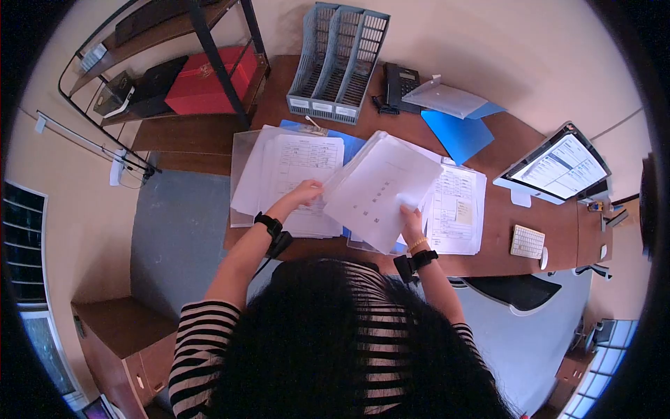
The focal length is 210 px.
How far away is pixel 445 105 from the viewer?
0.56 metres

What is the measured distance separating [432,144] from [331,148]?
0.35 metres

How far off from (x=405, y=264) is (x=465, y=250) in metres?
0.30

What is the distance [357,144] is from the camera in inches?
25.60

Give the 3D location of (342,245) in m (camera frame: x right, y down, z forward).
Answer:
(0.036, 0.109, 0.611)

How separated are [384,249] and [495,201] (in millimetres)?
552

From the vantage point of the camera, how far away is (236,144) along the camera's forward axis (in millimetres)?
632

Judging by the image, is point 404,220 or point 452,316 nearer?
point 452,316

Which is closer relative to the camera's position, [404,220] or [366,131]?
[404,220]

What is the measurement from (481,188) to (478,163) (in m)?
0.12

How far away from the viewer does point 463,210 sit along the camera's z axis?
62.3cm

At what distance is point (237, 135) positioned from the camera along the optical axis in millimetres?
625

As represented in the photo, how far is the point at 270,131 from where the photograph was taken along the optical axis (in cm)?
62.8

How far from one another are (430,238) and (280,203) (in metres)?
0.46

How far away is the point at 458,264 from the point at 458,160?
368 mm

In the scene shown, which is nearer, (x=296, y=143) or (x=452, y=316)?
(x=452, y=316)

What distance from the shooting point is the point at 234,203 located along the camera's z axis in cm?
60.7

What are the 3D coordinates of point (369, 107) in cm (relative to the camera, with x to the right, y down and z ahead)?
(13.6, -34.6, 67.6)

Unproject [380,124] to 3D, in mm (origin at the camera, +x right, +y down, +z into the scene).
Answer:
(164, -275, 655)

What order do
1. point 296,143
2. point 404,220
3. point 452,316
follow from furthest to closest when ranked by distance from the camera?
1. point 296,143
2. point 404,220
3. point 452,316

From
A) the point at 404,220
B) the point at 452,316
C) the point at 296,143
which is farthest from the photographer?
the point at 296,143

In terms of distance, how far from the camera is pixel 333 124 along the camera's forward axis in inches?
26.43

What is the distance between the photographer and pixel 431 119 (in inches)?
25.79
